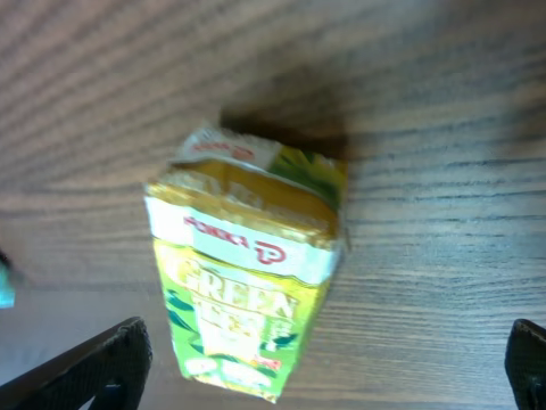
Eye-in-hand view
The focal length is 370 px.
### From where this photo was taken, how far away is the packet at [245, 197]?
Roughly 10 cm.

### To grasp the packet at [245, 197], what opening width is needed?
Roughly 5 cm.

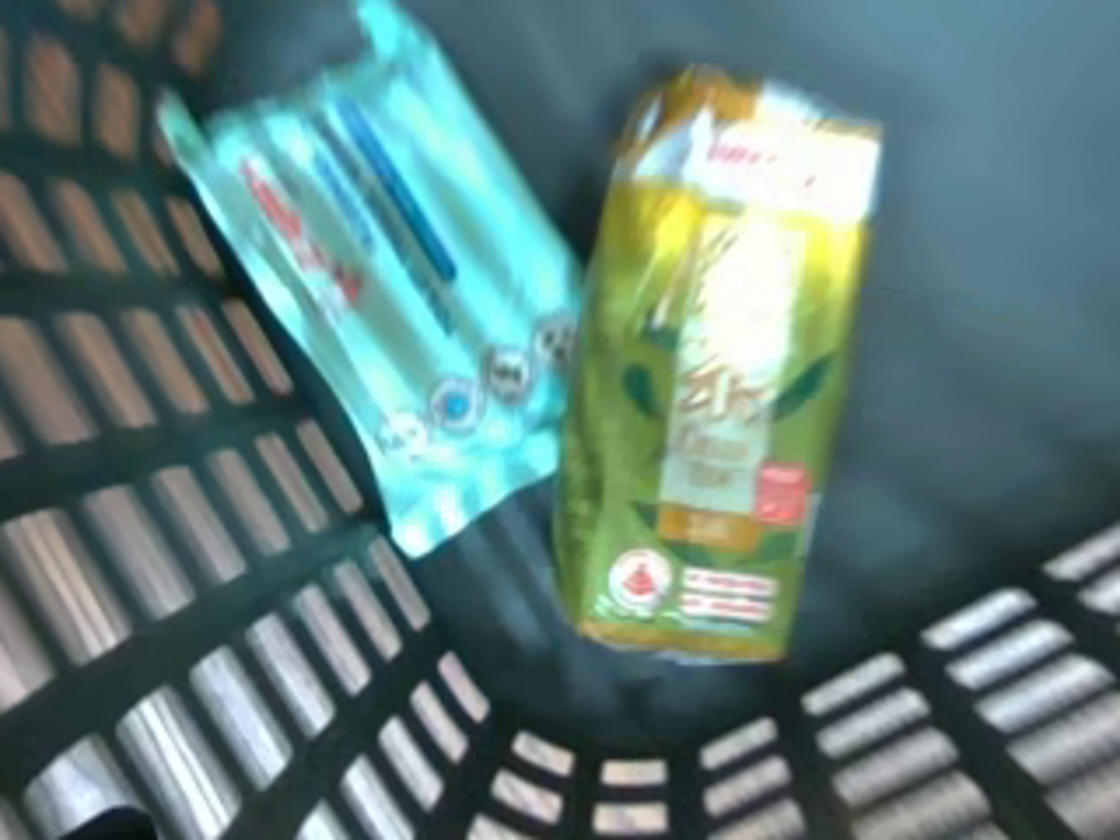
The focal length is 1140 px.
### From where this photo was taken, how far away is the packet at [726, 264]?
Roughly 26 cm.

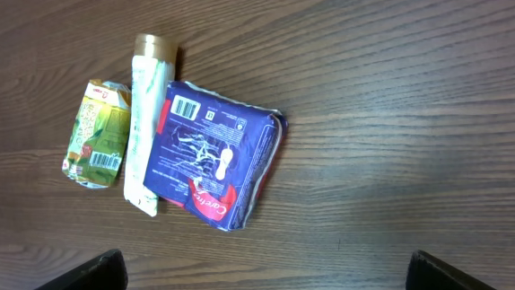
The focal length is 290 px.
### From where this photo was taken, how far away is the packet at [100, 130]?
Roughly 36 cm.

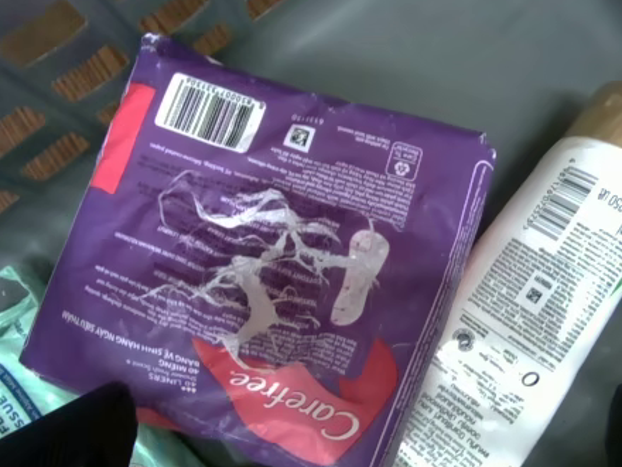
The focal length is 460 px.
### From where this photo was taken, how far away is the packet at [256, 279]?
Roughly 14 cm.

